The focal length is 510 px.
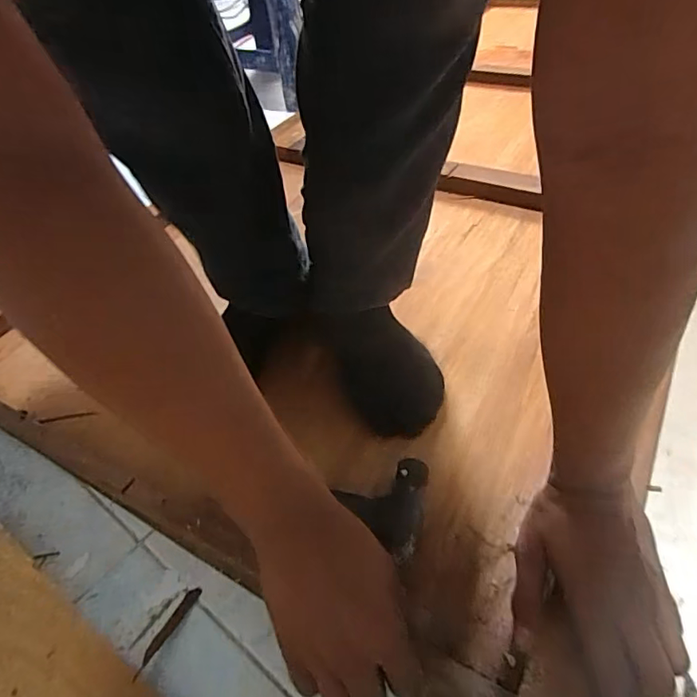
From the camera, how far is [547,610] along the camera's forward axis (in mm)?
357

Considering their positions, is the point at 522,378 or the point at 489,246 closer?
the point at 522,378

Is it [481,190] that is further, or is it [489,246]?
[481,190]

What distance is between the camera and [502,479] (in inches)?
19.15

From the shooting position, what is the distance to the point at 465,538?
451mm

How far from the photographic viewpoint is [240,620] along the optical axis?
425 millimetres

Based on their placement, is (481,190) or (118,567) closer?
(118,567)

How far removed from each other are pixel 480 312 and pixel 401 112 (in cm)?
32.9

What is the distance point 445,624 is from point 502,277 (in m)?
0.452

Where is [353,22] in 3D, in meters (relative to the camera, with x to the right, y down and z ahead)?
(0.004, -0.233, 0.358)

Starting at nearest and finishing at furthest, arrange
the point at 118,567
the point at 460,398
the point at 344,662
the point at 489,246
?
1. the point at 344,662
2. the point at 118,567
3. the point at 460,398
4. the point at 489,246

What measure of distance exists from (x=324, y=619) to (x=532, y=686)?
149 mm

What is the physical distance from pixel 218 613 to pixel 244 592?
2.5 cm

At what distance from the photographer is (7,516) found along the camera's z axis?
0.513m

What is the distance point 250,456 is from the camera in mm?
321

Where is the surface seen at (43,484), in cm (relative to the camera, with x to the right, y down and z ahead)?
(-31.7, 14.1, 54.3)

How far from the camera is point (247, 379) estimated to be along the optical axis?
1.036 ft

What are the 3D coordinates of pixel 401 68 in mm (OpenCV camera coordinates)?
(38, -198, 354)

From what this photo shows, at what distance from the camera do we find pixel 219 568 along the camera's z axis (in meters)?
0.453

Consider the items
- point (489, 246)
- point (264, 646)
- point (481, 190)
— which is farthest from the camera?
point (481, 190)

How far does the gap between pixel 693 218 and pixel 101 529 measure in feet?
1.737

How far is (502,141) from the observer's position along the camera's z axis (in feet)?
3.271

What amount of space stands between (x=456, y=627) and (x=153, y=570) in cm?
26.7
